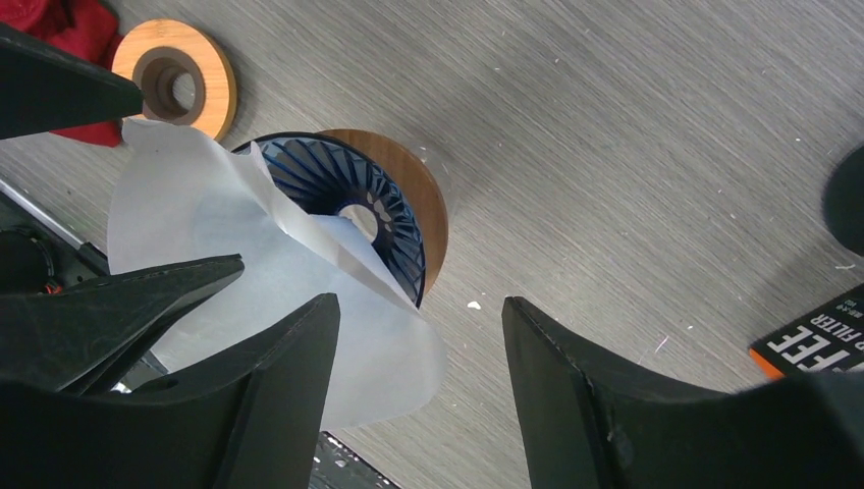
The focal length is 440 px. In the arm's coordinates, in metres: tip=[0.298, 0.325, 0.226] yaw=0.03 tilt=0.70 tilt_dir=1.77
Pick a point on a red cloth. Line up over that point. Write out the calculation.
Red cloth: pixel (73, 24)
Going straight down, the gripper lands at: (423, 292)
Offset right in the picture ≈ -0.297 m
Offset up in the picture ≈ 0.153 m
Picture right, in the arm's axes = (cos(yaw), sin(yaw)) = (cos(0.03), sin(0.03)) = (1.000, 0.030)
Picture up, in the arm's axes = (-sin(yaw), cos(yaw)) = (-0.030, 1.000)
Move = offset right × picture right + offset up × picture up = -0.297 × (1.000, 0.030) + 0.153 × (-0.030, 1.000) = (-0.302, 0.144) m
New position = tip + move = (0.298, 0.325) + (-0.302, 0.144) = (-0.004, 0.469) m
Distance to move = √((-0.302)² + 0.144²) = 0.335 m
Lined up before the move (within 0.02 m)? 0.335 ≥ 0.02, so no
